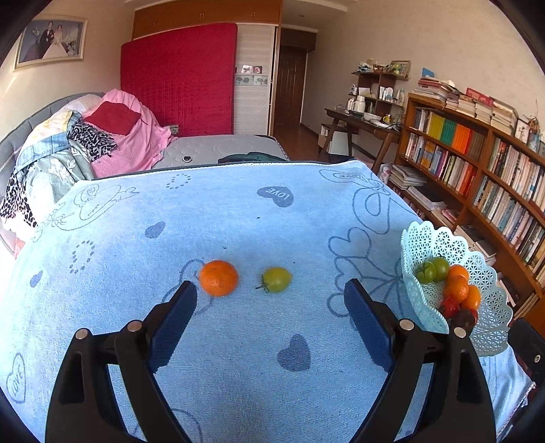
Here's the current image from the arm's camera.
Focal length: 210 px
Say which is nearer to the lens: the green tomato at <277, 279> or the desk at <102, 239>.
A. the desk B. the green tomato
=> B.
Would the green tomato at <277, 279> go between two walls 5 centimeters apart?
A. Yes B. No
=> A.
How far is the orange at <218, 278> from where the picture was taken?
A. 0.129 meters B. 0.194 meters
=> B.
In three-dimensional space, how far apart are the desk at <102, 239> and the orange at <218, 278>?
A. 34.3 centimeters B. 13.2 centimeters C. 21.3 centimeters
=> C.
